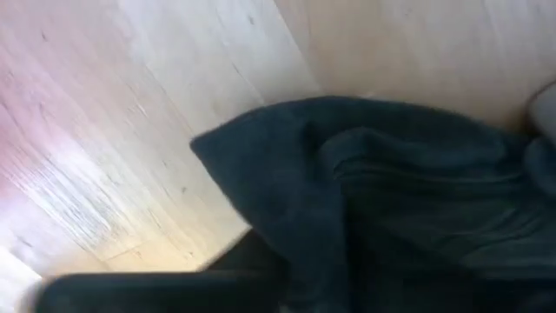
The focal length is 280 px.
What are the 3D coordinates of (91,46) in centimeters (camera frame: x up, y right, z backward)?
(3.8, -6.3, -9.3)

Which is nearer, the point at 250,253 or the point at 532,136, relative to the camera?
the point at 250,253

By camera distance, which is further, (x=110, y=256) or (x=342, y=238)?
(x=110, y=256)

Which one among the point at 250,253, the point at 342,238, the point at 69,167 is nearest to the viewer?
the point at 250,253

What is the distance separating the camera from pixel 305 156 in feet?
0.320

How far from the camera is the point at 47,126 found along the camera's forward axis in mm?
111

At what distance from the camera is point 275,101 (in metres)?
0.096

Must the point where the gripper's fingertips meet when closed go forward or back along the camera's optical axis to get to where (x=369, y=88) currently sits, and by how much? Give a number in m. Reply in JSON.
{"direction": "back", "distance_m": 0.019}

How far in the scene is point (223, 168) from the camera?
0.343ft

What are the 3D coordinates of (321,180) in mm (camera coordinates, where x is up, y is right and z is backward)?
(-7, 15, -100)

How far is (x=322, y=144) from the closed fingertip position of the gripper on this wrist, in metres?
0.028

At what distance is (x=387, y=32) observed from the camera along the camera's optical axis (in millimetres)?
82

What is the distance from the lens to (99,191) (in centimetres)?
12.5

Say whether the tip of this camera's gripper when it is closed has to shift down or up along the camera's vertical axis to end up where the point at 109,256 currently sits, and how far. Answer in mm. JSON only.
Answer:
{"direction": "down", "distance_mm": 32}

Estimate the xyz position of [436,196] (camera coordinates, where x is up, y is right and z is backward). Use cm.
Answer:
(-1.3, 5.6, -10.0)

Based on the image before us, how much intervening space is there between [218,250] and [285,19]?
0.343ft

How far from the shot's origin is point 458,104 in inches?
3.53

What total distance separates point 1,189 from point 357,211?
0.161m

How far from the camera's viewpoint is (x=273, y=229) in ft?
0.265

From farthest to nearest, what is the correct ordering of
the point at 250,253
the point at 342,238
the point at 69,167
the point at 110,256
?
the point at 110,256 → the point at 69,167 → the point at 342,238 → the point at 250,253

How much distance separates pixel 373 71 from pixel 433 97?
0.070 feet

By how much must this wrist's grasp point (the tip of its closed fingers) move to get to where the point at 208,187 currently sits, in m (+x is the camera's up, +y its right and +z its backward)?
(0.008, -0.040, -0.007)

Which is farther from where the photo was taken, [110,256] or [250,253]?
[110,256]

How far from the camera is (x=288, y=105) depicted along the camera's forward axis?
9.4 centimetres

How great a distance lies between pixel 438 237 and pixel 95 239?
0.518 ft

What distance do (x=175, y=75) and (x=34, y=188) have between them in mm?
94

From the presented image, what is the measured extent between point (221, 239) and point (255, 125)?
0.206 ft
